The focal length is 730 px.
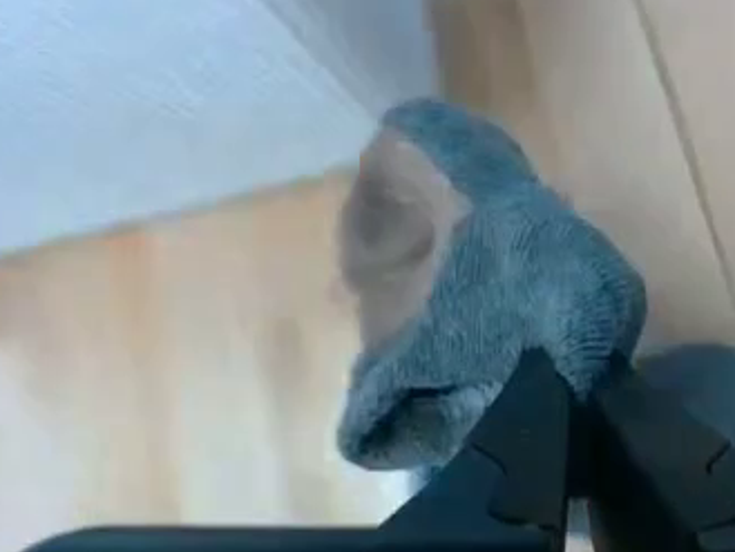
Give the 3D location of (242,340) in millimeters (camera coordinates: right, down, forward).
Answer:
(-46, 25, 295)

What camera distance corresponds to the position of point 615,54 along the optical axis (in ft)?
0.85

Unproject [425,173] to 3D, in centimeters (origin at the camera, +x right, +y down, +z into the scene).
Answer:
(1.1, -2.0, 13.9)

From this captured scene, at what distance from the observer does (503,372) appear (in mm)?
109

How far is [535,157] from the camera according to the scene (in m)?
0.26

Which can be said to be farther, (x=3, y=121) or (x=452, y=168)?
(x=3, y=121)

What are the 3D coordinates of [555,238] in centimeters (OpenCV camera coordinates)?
(3.0, -0.6, 11.2)

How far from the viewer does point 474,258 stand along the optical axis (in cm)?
12.1

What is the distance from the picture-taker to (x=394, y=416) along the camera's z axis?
12.3cm

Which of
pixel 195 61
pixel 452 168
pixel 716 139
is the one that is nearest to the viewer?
pixel 452 168

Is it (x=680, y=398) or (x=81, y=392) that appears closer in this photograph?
(x=680, y=398)

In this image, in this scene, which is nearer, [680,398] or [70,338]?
[680,398]

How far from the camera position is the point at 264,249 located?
298mm

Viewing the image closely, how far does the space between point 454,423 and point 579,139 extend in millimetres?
172

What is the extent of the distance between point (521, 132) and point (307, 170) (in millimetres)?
82

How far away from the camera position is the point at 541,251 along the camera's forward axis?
11.2 cm

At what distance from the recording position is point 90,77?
0.18 metres

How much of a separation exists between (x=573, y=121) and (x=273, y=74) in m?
0.12

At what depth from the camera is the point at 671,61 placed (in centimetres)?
25.0

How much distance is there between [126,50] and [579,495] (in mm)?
140

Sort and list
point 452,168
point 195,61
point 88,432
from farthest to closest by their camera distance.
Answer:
point 88,432
point 195,61
point 452,168

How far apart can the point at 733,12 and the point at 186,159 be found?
0.653 feet

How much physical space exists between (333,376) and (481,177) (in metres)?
0.16
